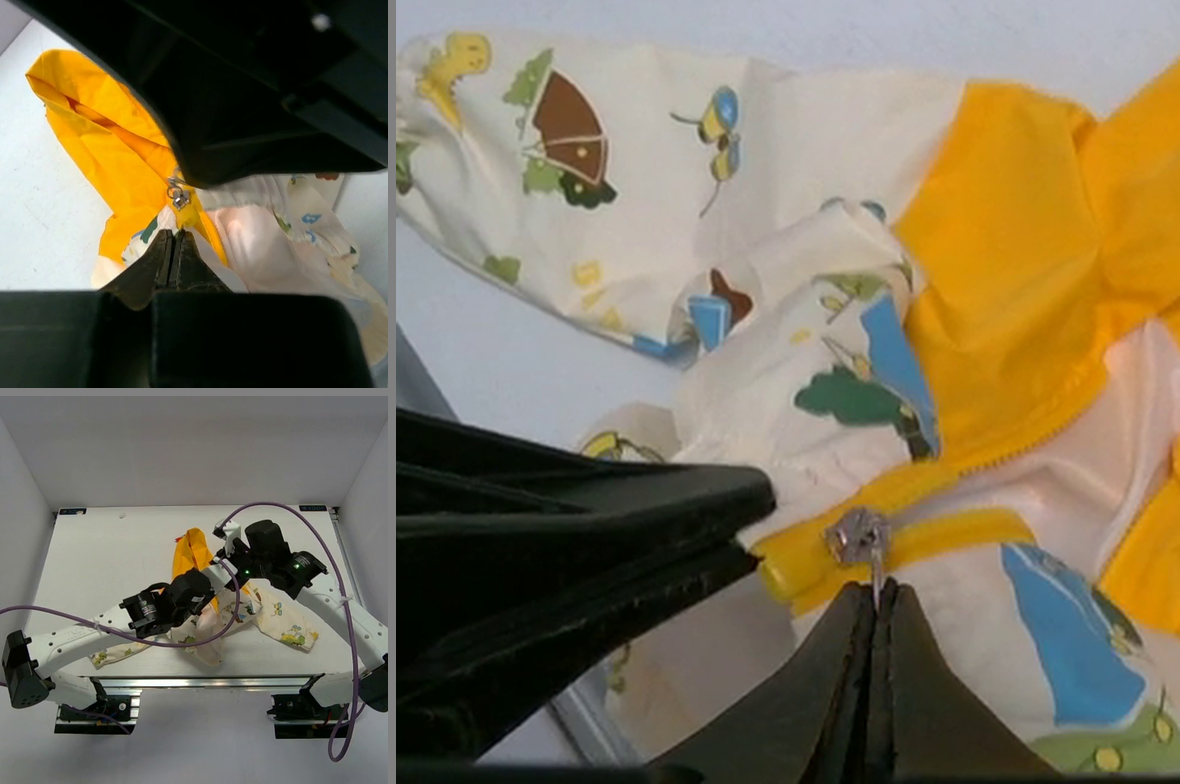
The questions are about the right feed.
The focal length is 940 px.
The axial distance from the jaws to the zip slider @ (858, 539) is 14 mm.
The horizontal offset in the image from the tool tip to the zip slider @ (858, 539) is 4 mm to the left.
